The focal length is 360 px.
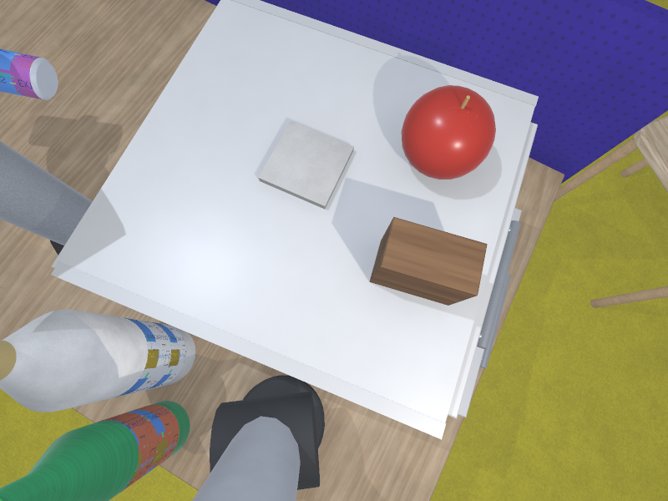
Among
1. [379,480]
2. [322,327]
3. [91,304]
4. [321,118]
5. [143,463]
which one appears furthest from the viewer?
[91,304]

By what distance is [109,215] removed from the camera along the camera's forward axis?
0.279 metres

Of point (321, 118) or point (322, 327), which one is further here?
point (321, 118)

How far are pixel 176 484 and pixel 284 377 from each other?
32.38 inches

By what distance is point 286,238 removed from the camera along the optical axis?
278mm

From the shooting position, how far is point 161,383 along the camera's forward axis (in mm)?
469

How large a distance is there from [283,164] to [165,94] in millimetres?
126

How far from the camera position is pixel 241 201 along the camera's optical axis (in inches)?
11.24

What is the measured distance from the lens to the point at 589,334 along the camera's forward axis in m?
1.191

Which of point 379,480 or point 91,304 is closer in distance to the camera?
point 379,480

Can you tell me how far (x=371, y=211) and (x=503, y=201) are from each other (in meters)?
0.110

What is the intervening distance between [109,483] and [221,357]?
0.735ft

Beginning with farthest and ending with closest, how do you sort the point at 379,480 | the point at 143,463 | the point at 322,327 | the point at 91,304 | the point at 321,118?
the point at 91,304
the point at 379,480
the point at 143,463
the point at 321,118
the point at 322,327

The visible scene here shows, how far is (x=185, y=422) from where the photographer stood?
50.5 cm

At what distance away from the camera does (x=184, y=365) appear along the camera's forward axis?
508 mm

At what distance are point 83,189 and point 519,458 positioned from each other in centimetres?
132.5

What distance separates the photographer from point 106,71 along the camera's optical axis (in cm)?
67.3

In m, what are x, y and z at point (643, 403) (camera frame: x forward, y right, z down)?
(1.138, 0.988, 0.489)

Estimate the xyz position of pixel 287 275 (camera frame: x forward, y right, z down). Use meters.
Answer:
(0.271, -0.035, 0.019)

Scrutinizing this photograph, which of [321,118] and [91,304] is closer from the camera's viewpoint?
[321,118]

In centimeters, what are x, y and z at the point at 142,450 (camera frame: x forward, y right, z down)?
(38.1, -20.5, 21.4)

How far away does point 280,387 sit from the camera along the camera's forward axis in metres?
0.503

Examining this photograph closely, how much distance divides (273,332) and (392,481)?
1.268 ft
